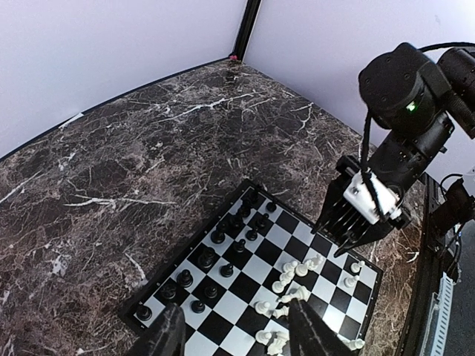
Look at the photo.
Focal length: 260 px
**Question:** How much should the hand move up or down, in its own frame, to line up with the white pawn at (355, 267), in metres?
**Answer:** The gripper should go 0.175 m down.

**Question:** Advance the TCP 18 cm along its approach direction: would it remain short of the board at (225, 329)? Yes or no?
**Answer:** No

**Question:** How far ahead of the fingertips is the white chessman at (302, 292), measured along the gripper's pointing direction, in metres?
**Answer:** 0.145 m along the approach axis.

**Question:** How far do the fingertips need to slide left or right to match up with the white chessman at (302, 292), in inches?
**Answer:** Something like 3.4 in to the right.

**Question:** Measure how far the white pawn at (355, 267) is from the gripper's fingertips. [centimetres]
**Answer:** I'd put it at 32.2 cm.

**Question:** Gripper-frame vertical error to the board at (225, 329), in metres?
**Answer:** You'd move 0.174 m down.

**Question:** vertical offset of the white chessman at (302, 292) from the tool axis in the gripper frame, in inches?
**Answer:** It's 6.3 in down in the gripper's frame.

